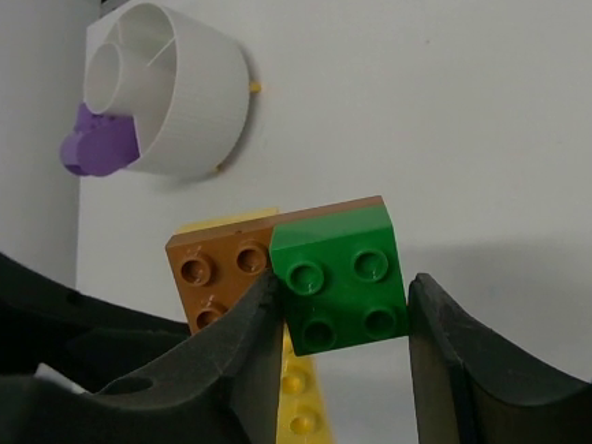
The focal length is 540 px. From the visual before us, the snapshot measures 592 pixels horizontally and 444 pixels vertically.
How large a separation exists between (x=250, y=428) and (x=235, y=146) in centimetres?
44.2

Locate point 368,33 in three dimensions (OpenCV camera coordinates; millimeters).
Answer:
(57, -149, 415)

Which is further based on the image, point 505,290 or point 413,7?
point 413,7

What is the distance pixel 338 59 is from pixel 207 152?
5.57 inches

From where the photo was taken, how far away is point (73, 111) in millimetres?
821

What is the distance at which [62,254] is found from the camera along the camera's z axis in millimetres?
797

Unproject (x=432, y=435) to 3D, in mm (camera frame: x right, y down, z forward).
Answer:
(26, 40, 101)

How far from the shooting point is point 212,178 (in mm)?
538

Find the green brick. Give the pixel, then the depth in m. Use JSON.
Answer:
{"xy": [342, 276], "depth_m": 0.135}

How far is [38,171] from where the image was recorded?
0.782 meters

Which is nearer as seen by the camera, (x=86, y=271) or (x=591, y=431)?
(x=591, y=431)

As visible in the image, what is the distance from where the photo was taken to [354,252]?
0.133 m

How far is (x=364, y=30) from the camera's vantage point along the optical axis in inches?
16.49

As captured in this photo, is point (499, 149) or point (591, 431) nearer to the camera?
point (591, 431)

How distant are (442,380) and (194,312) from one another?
9.0 cm

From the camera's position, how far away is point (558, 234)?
0.304m

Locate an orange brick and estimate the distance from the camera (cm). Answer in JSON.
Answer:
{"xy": [215, 269], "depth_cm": 15.5}

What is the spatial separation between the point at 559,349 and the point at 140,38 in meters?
0.434

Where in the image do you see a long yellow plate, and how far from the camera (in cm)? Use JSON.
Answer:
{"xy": [296, 415], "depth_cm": 17.7}

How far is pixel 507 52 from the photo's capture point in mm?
334
